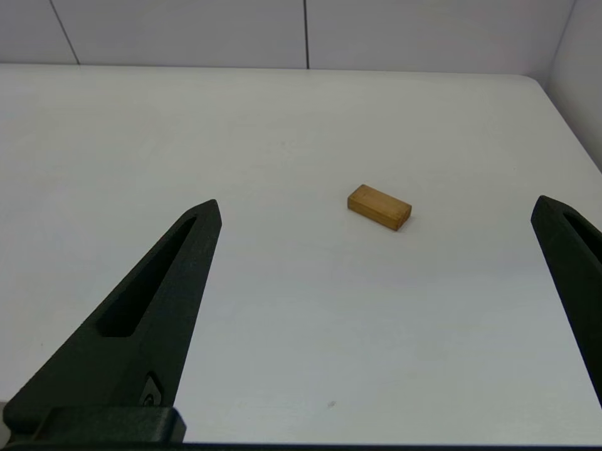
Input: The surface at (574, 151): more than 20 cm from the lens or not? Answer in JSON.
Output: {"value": true}
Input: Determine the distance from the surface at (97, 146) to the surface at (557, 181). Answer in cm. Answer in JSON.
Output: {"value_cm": 55.6}
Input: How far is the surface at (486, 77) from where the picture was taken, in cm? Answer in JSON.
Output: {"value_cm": 63.5}
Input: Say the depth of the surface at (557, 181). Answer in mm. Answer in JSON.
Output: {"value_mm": 433}
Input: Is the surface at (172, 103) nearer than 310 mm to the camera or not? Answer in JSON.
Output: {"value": false}
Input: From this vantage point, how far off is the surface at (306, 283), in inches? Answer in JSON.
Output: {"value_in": 13.8}
